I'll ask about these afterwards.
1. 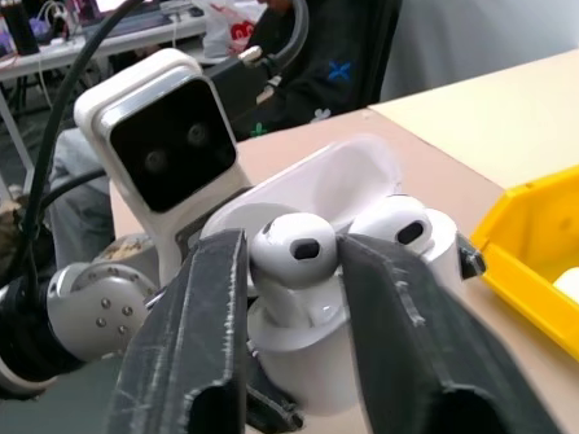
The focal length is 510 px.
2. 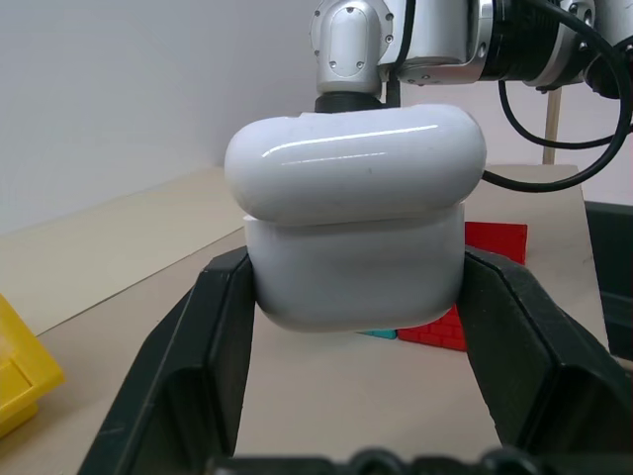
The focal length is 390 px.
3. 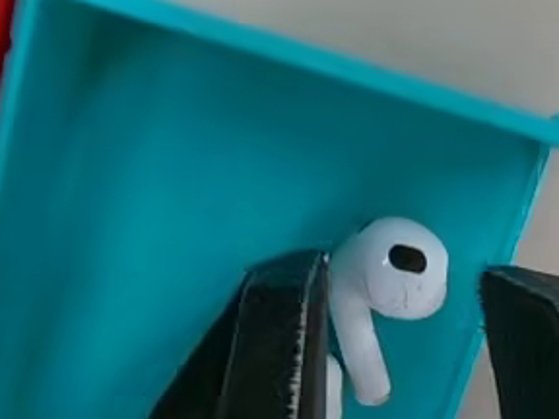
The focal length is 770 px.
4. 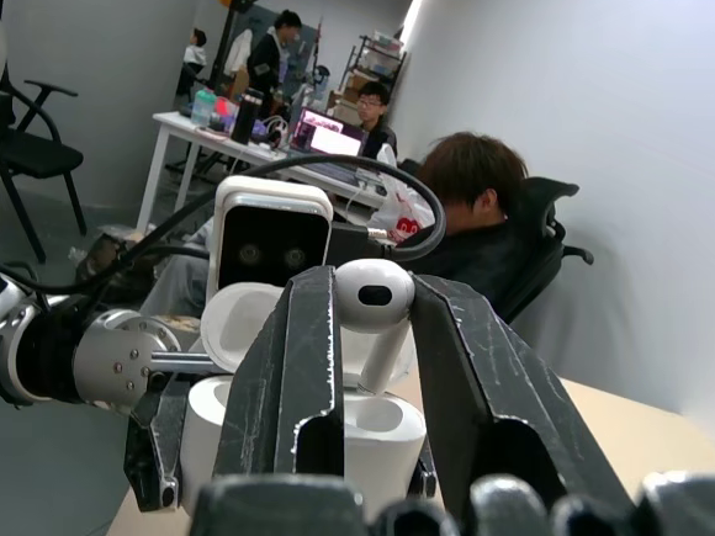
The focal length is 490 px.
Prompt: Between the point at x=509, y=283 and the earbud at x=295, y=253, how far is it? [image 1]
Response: 28.8 cm

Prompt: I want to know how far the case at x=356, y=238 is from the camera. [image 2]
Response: 8.3 cm

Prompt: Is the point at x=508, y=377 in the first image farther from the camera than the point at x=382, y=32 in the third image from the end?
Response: Nope

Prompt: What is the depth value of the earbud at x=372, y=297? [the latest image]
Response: 9.7 cm

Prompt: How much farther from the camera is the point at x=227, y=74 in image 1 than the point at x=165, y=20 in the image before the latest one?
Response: 11.8 cm

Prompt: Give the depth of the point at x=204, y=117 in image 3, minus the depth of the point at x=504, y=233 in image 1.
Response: -27.0 cm

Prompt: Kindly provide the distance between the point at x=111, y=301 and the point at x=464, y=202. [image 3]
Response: 5.4 cm

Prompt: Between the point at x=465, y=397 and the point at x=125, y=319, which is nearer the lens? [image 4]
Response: The point at x=465, y=397

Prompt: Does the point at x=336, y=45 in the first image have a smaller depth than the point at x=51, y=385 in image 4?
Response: Nope

